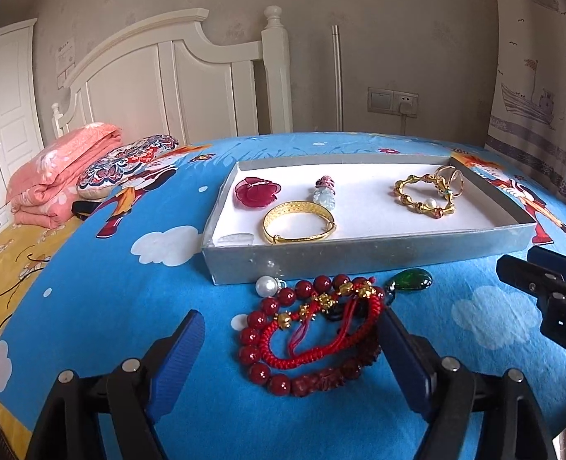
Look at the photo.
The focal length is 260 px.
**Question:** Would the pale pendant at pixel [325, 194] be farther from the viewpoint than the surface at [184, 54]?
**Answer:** no

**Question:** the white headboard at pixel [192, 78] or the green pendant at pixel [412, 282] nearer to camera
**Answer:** I'd say the green pendant.

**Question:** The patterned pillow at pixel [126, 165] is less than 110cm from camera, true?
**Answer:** yes

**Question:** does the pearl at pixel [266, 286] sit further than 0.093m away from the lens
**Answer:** yes

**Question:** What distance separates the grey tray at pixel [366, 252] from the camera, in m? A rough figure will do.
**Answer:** Depth: 0.16m.

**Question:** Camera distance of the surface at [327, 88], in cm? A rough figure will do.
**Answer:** Approximately 77cm.

